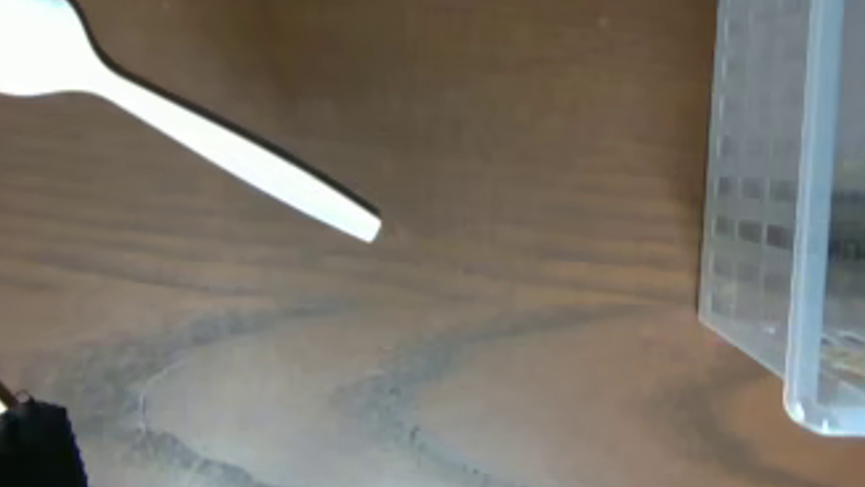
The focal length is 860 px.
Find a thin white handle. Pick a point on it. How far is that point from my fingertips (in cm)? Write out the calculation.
Where the fingertips would meet: at (461, 451), depth ≈ 9.5 cm
Thin white handle: at (207, 136), depth ≈ 27.8 cm
Ahead = object depth − fingertip depth = 27.8 − 9.5 = 18.3 cm
Right of the fingertips ≈ -8.4 cm
Down from the fingertips ≈ -3.7 cm
Straight-line distance = √(ahead² + right² + down²) = √(18.3² + (-8.4)² + (-3.7)²) = 20.5 cm
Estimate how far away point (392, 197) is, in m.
0.288
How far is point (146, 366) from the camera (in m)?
0.275
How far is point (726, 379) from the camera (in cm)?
30.7
